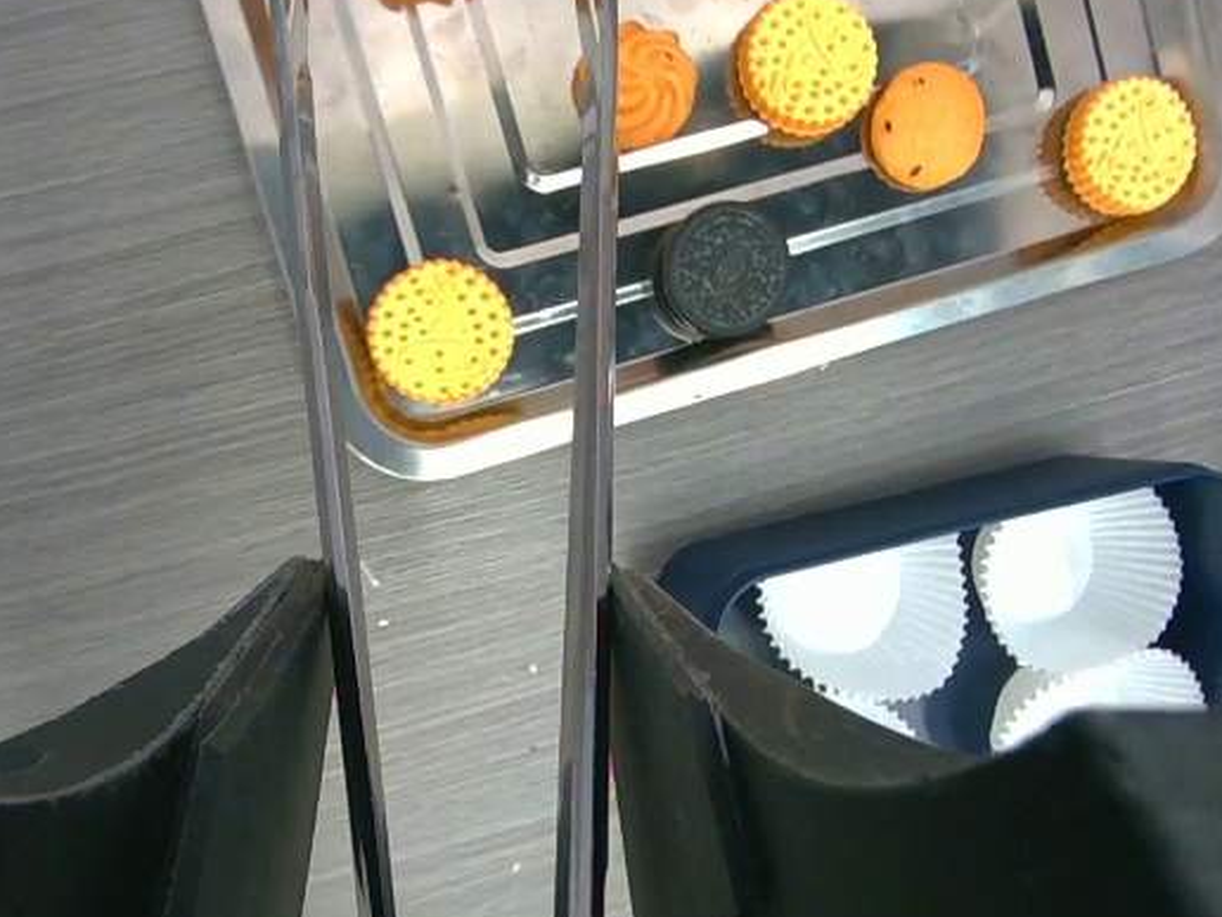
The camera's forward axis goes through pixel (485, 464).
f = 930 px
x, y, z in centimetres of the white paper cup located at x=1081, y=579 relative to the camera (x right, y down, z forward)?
(22.0, 4.2, 34.0)
